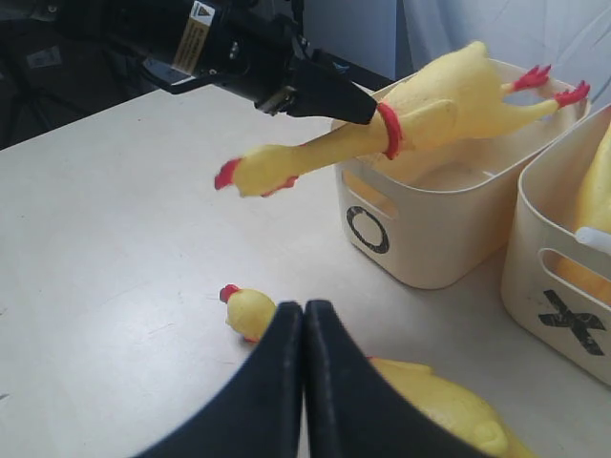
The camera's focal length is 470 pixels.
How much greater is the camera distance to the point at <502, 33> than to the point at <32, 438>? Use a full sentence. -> Depth-wise, the point at <502, 33> exceeds the point at <32, 438> by 35.5 centimeters.
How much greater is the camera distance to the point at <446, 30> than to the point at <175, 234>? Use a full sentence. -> Depth-wise, the point at <446, 30> exceeds the point at <175, 234> by 32.3 centimeters.
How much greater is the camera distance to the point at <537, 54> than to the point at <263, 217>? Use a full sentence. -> Depth-wise, the point at <537, 54> exceeds the point at <263, 217> by 11.8 centimeters.
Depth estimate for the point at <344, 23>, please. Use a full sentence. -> Measured from the camera, the point at <344, 23> is 129.2 centimeters away.
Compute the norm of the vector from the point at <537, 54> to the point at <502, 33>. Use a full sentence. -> The point at <537, 54> and the point at <502, 33> are 7.4 centimeters apart.
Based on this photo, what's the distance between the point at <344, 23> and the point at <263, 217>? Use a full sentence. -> The point at <344, 23> and the point at <263, 217> sit about 87.5 centimeters from each other.
